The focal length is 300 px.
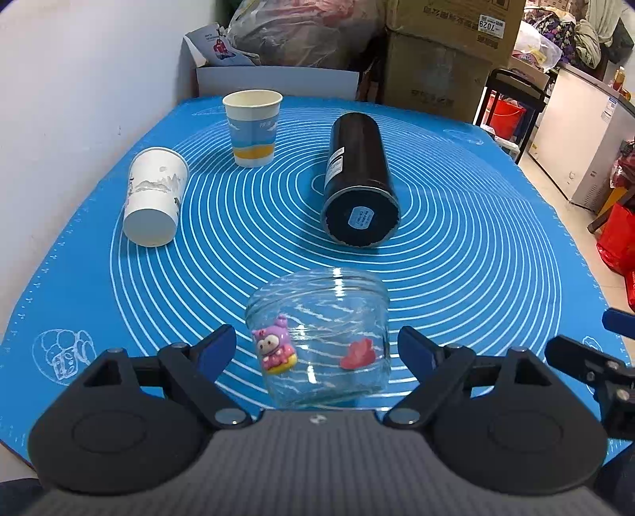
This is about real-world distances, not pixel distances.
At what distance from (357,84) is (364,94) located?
1.98 inches

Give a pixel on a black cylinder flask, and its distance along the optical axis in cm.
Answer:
(359, 178), 23.0 cm

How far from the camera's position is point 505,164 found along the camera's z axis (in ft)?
1.47

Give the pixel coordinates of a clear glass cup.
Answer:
(322, 337)

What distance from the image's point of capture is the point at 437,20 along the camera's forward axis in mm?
390

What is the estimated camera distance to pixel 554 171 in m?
1.49

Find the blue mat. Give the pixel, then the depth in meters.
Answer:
(457, 246), 0.280 meters

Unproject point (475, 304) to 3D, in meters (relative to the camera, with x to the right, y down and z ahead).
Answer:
(0.137, 0.040, 0.232)

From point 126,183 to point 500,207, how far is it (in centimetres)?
49.5

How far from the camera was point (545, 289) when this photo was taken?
9.75 inches

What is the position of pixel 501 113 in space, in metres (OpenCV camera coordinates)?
(1.402, -1.120, 1.755)

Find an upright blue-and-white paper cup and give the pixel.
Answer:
[253, 127]

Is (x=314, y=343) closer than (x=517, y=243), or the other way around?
(x=314, y=343)

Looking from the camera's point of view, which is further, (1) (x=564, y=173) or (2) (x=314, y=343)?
(1) (x=564, y=173)

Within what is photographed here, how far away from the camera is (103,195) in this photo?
0.29 meters

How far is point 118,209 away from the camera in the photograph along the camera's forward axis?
278mm

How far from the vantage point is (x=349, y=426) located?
5.7cm

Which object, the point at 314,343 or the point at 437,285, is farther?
the point at 437,285

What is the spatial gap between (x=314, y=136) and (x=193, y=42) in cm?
39.9

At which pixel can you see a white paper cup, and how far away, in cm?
[155,194], 21.8 cm

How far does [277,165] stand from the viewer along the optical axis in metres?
0.35

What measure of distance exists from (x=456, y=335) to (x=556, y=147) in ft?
7.03
